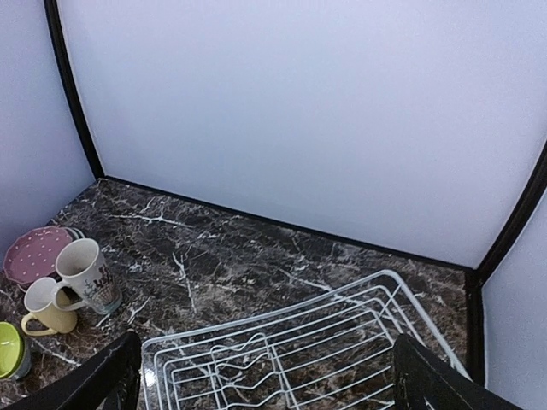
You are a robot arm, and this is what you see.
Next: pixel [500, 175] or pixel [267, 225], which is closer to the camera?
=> pixel [500, 175]
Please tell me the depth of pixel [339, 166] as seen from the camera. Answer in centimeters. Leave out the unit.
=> 57.0
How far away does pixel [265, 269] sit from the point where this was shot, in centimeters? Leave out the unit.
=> 59.1
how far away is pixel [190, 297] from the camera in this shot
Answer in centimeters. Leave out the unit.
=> 54.0
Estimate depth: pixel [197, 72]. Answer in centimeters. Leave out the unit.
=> 56.0
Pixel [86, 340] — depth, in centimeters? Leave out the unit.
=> 45.2
